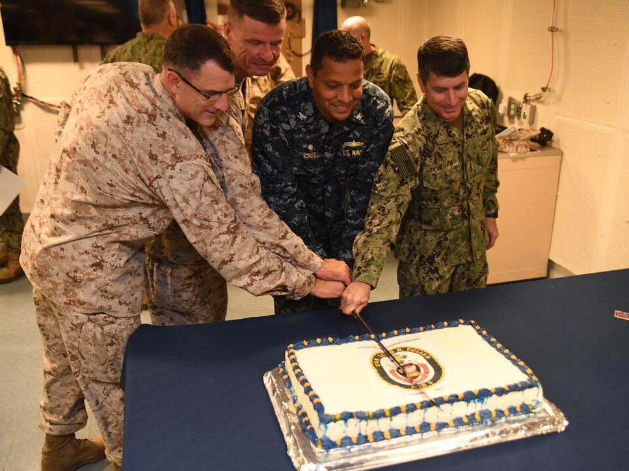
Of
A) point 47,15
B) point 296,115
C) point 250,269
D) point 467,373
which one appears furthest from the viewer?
point 47,15

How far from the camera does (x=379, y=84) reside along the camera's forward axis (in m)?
4.37

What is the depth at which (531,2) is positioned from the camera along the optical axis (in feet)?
12.2

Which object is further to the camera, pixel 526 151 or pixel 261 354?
pixel 526 151

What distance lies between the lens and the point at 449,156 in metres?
2.05

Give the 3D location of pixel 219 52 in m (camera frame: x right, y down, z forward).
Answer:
(-0.26, -0.51, 1.53)

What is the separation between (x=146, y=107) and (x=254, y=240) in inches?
20.1

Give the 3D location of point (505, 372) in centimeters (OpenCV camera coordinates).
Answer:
(48, 34, 137)

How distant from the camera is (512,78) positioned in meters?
4.00

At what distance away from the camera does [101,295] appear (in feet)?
5.59

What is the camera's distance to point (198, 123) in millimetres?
1662

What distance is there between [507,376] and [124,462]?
91 cm

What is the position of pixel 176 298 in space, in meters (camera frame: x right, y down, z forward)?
(-0.54, 0.25, 2.17)

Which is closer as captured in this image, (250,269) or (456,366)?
(456,366)

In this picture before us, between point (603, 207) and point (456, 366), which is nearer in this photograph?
point (456, 366)

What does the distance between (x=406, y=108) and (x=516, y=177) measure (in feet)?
4.02

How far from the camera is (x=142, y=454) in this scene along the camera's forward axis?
1212mm

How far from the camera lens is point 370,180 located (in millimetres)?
2159

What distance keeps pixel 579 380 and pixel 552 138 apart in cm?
260

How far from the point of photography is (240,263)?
170 cm

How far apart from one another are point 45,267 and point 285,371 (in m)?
0.81

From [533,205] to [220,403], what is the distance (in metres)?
2.89

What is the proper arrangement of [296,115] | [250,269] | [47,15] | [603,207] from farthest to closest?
[47,15], [603,207], [296,115], [250,269]
